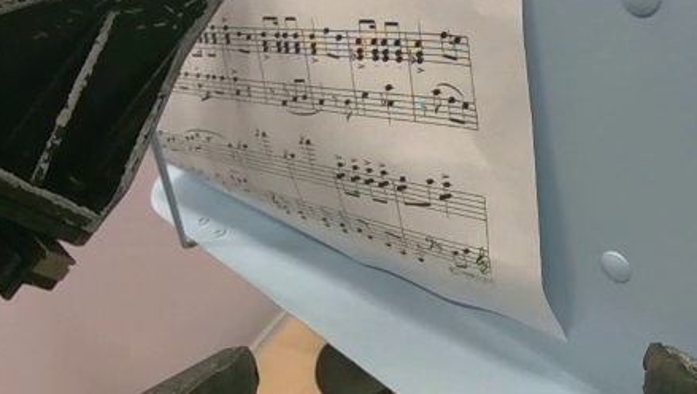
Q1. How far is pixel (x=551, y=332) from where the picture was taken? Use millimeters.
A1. That's 187 mm.

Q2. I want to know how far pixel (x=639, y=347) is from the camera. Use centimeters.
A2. It's 16.2 cm away.

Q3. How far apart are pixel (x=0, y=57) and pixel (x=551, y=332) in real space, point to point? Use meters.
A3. About 0.151 m apart.

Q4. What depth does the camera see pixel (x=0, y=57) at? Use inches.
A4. About 6.7 in.

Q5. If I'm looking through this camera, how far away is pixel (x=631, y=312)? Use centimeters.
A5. 15.9 cm or so.

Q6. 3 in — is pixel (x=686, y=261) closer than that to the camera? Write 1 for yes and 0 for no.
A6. 0

